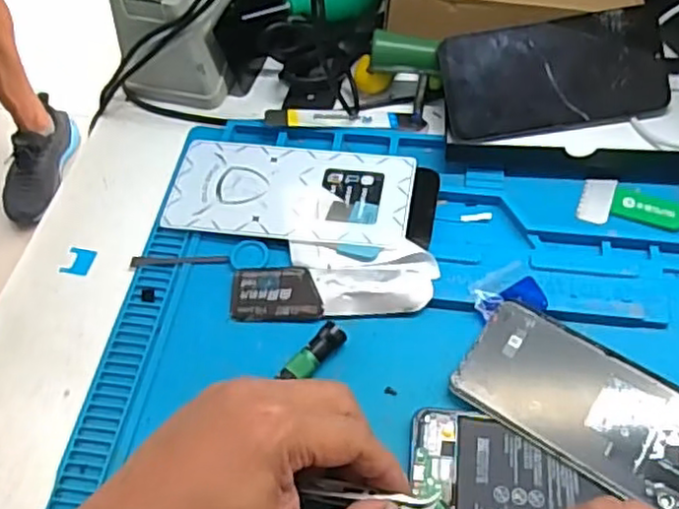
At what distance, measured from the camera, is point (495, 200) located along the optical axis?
1.465 ft

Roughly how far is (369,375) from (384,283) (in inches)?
2.28

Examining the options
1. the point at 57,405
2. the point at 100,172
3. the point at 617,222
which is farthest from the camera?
the point at 100,172

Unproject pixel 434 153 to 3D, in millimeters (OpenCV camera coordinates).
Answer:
(66, -71, 469)

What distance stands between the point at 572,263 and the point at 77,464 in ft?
1.006

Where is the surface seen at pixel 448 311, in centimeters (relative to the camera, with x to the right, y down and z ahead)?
(6.5, 3.4, 40.1)

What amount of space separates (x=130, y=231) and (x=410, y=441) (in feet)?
0.773

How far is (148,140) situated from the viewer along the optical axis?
499mm

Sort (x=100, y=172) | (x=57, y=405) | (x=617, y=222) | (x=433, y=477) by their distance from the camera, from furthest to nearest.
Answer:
(x=100, y=172)
(x=617, y=222)
(x=57, y=405)
(x=433, y=477)

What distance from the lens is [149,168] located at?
48.6 centimetres

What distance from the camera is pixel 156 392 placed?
38.9 cm

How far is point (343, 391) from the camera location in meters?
0.333

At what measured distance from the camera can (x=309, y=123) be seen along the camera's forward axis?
0.486 metres

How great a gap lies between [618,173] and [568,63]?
86mm

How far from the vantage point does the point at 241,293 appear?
0.416 metres

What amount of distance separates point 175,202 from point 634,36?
33.8 cm

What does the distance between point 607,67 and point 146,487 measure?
0.395 metres

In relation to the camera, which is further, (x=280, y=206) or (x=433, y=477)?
(x=280, y=206)

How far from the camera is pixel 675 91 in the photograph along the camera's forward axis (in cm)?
48.4

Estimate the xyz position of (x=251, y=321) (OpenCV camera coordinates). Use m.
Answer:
(-0.053, 0.040, 0.409)

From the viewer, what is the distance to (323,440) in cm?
29.5

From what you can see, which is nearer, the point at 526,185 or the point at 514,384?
the point at 514,384

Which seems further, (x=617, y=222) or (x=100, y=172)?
(x=100, y=172)
